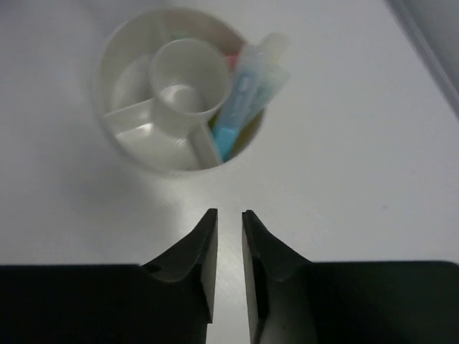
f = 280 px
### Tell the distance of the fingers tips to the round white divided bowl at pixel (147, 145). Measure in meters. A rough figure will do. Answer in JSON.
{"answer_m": 0.19}

